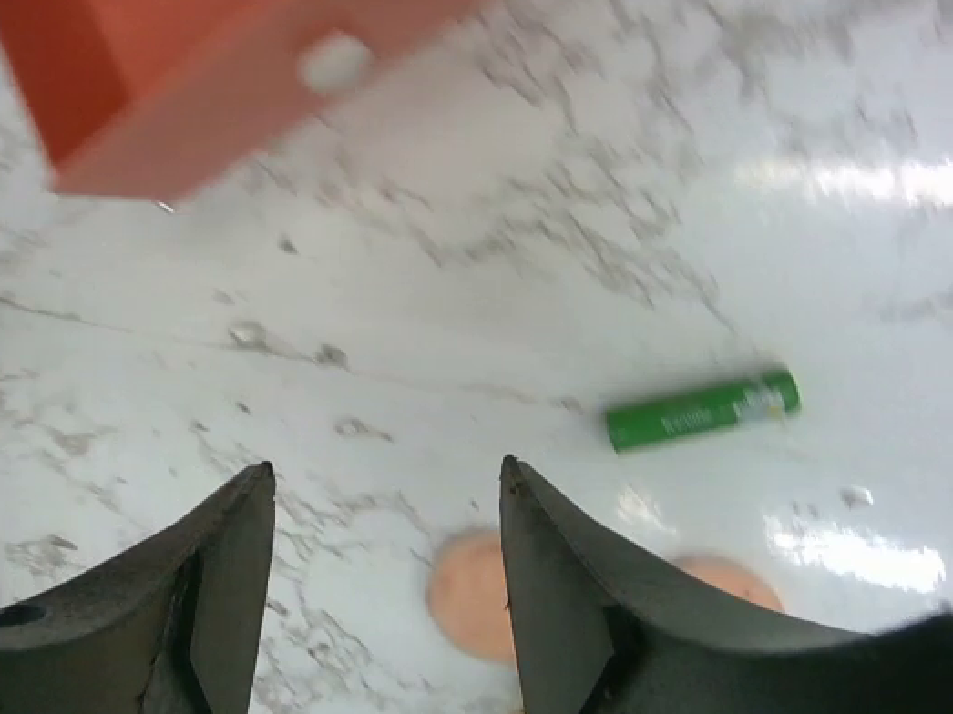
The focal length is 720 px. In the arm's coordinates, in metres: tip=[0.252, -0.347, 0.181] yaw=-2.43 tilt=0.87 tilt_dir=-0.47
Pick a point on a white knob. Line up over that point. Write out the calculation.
White knob: pixel (338, 61)
Where the gripper would land: (553, 396)
Offset right in the image ≈ -0.045 m
Offset up in the image ≈ 0.112 m
Image right, in the arm's axes = (cos(yaw), sin(yaw)) = (cos(-2.43), sin(-2.43)) = (-0.757, -0.653)
Image up, in the arm's axes = (-sin(yaw), cos(yaw)) = (0.653, -0.757)
Move = offset right × image right + offset up × image up = -0.045 × (-0.757, -0.653) + 0.112 × (0.653, -0.757) = (0.107, -0.055) m
Goal = tip + move = (0.252, -0.347) + (0.107, -0.055) = (0.359, -0.402) m
Length of the move = √(0.107² + (-0.055)²) = 0.120 m
Lined up before moving (within 0.02 m)? 0.120 ≥ 0.02, so no
